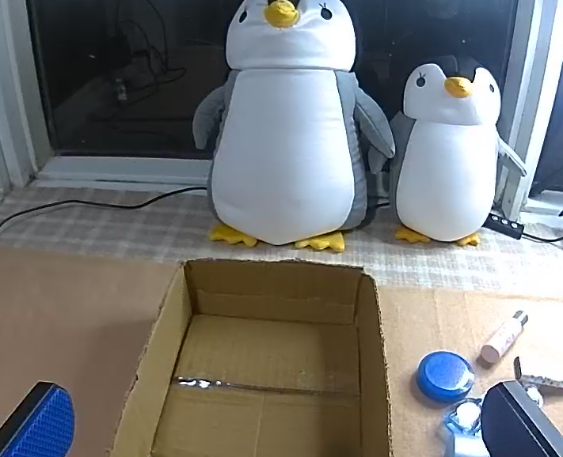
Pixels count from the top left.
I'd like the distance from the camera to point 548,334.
42.6cm
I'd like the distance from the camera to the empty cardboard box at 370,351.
36.3cm
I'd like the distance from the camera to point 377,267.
51.6cm
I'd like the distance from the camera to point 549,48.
46.7cm
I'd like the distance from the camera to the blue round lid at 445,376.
37.4cm
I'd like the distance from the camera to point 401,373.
39.4cm
